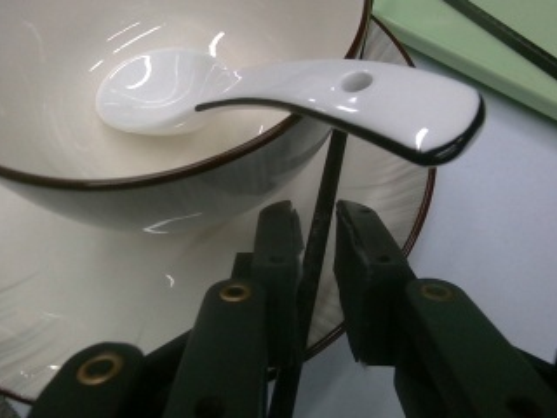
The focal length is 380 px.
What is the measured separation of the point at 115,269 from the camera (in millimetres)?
134

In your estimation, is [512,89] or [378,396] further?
[512,89]

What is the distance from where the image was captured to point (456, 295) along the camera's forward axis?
6.8cm

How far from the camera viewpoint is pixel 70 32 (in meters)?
0.127

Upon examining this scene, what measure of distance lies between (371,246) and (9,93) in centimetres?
11.2

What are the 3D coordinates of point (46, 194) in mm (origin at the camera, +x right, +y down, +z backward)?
(-47, -3, -76)

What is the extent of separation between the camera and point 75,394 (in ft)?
0.169

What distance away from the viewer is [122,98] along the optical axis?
0.135 m

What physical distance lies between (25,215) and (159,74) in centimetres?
7.3

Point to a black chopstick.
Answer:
(326, 197)

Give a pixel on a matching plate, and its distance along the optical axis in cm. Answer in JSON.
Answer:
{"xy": [21, 288], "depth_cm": 12.7}

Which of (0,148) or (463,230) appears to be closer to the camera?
(0,148)

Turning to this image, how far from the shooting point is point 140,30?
13.7 centimetres

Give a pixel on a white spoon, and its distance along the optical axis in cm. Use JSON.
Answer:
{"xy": [293, 93], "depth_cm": 7.2}

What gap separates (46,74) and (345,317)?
0.120 metres

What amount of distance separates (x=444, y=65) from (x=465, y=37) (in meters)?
0.021

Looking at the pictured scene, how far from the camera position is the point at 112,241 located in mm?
138

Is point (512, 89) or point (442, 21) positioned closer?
point (512, 89)

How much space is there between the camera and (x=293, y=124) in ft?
0.249

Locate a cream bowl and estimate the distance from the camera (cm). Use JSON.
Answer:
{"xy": [40, 112], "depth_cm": 12.0}

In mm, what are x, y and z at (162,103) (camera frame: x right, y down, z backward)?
(-41, -37, -133)
